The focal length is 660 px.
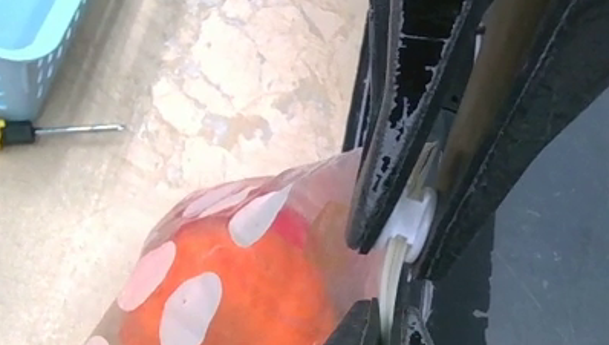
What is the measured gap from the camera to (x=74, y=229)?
0.405m

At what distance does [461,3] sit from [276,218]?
128 millimetres

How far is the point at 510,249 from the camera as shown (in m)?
0.476

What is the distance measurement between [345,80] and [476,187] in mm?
404

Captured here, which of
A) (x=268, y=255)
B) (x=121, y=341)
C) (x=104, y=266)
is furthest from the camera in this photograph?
(x=104, y=266)

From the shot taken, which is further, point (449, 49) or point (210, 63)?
point (210, 63)

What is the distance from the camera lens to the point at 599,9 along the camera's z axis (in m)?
0.085

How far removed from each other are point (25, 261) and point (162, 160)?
98 mm

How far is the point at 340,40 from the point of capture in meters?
0.524

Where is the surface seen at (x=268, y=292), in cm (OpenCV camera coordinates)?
(-1.0, 3.6, 20.0)

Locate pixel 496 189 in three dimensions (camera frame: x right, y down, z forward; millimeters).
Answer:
(34, 3, 112)

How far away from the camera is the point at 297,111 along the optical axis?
1.589ft

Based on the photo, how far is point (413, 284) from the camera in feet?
0.424

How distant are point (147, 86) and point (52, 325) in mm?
163

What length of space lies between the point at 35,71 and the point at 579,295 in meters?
0.389

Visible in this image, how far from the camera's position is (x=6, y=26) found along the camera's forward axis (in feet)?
1.462

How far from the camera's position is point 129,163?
0.431 meters

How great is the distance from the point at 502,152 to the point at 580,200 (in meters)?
0.456

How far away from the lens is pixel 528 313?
0.457 meters

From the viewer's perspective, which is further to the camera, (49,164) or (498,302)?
(498,302)

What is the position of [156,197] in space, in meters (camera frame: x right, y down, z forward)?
(-0.088, 0.016, 0.426)

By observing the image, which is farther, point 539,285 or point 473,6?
point 539,285

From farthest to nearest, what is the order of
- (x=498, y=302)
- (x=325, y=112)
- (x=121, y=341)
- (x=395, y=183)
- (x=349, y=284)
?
(x=325, y=112)
(x=498, y=302)
(x=121, y=341)
(x=349, y=284)
(x=395, y=183)
